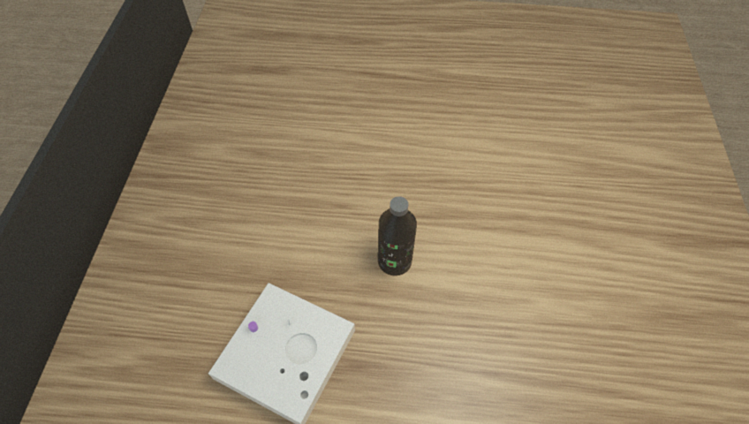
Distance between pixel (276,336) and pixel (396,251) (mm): 247 millimeters
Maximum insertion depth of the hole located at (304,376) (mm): 28 millimeters
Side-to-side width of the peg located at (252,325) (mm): 15 millimeters
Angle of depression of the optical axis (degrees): 57 degrees
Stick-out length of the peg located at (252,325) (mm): 13 millimeters
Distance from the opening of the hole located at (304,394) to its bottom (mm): 15 millimeters
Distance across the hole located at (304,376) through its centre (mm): 15 millimeters
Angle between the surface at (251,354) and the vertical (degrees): 90 degrees
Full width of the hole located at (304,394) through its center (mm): 13 millimeters
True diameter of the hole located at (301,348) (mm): 53 millimeters
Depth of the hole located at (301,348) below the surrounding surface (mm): 8 millimeters
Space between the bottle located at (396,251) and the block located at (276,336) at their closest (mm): 124 millimeters
